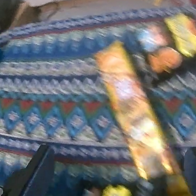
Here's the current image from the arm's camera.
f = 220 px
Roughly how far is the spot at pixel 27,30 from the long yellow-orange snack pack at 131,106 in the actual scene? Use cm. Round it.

It's about 26 centimeters.

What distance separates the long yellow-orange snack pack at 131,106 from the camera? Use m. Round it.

The camera is 0.25 meters from the long yellow-orange snack pack at 131,106.

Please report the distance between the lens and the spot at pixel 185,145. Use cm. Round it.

Roughly 24 centimeters from the viewpoint.

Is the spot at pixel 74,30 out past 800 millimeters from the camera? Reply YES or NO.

NO

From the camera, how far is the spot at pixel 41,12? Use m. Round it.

1.07 meters.

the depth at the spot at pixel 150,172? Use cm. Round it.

Maybe 21 centimeters.

